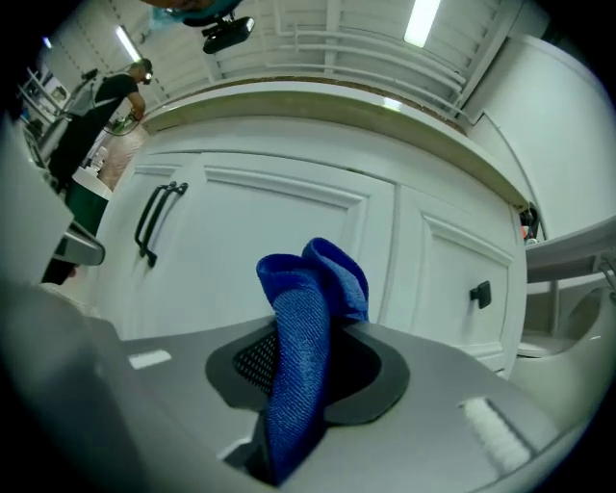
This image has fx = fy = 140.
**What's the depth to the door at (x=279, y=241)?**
14.8 centimeters.

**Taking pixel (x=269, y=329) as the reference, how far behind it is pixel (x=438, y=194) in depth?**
7.6 centimeters.

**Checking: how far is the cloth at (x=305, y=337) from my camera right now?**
7.4 centimeters.

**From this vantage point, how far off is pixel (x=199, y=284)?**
14.0 centimeters.

